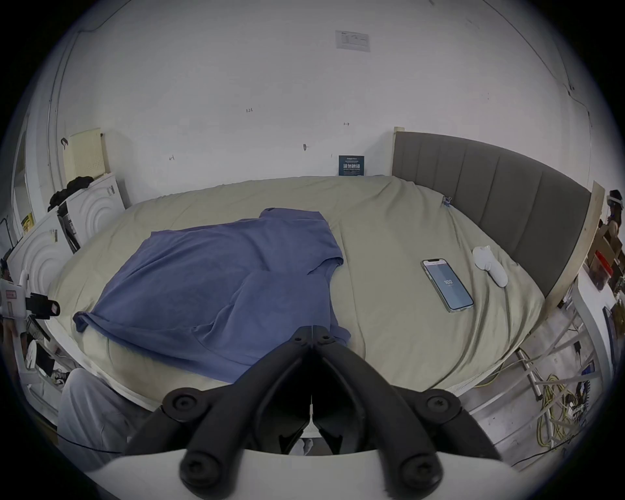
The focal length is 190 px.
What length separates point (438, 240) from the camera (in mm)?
439

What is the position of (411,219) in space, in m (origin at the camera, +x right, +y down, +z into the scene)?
(0.314, -0.099, 0.530)

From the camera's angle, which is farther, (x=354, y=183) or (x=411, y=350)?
(x=354, y=183)

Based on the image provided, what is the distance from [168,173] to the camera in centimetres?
105.1

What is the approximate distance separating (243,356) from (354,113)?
132.3 cm

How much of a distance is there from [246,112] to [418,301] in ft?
4.27

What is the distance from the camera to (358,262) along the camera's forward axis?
0.39 m

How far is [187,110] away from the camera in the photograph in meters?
0.82

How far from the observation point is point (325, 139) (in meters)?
1.06

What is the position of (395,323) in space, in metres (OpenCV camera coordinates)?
(0.135, 0.118, 0.266)

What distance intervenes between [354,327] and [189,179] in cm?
144.0

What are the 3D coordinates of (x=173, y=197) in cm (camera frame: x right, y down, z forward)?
(-93.1, -35.2, 96.9)

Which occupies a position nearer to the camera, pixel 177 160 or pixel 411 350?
pixel 411 350

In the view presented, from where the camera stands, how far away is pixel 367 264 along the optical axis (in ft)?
1.26

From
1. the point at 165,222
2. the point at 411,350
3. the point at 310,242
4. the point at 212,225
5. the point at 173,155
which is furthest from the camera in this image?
the point at 173,155

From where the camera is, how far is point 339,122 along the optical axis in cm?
100.0

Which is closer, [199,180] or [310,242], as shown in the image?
[310,242]

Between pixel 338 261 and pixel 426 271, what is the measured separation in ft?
0.66

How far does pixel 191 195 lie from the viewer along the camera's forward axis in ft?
3.05

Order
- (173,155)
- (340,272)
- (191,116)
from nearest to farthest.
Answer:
1. (340,272)
2. (191,116)
3. (173,155)

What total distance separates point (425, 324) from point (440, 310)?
0.05 metres

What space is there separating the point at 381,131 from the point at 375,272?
44.58 inches

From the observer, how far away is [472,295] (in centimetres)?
28.6
